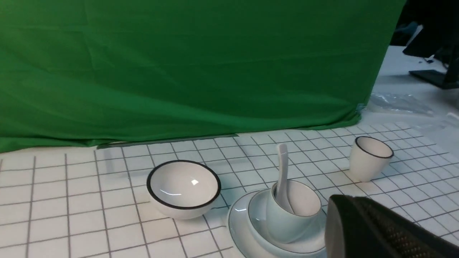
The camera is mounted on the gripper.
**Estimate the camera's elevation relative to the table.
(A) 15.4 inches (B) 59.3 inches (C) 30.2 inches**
(A)

